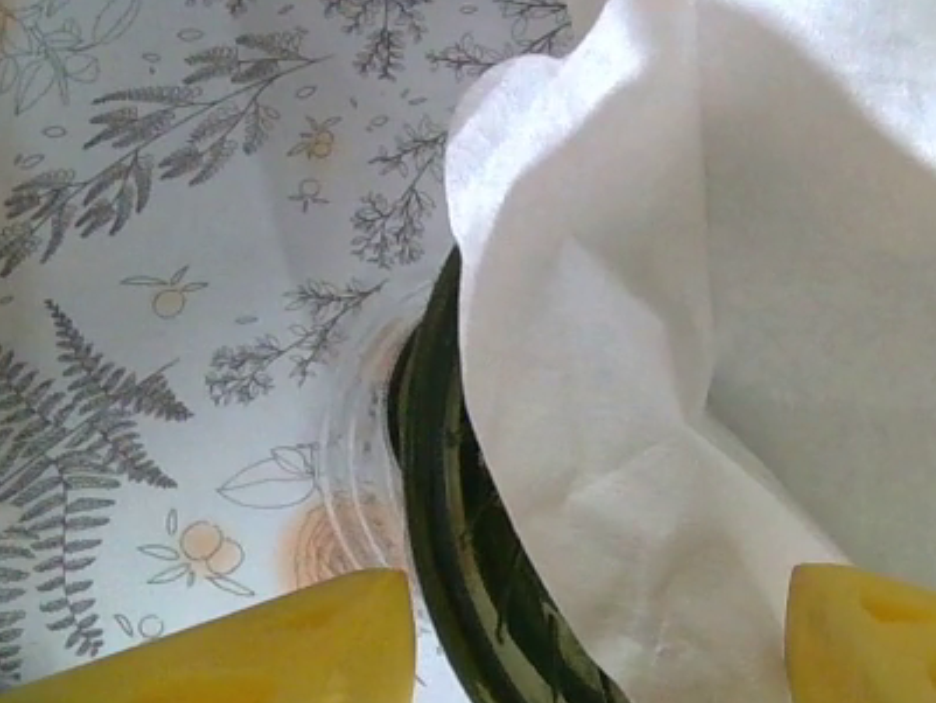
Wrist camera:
Prompt: Lateral offset direction of the dark green dripper located at (507,624) relative to the TCP: left or right?
Response: left

Prompt: How far should the end effector advance along its axis to be level with the dark green dripper located at (507,624) (meters)? Just the number.
Response: 0.012

